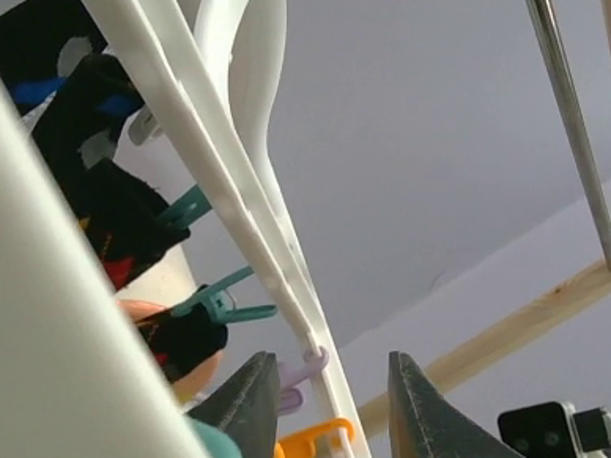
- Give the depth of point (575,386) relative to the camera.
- 30.2 in.
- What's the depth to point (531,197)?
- 34.4 in.
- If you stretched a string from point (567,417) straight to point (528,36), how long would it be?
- 19.5 in.
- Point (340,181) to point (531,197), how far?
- 11.9 in.
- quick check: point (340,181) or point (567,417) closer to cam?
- Point (567,417).
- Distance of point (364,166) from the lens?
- 29.8 in.
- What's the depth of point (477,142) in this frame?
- 30.6 in.
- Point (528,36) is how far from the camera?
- 27.1 in.
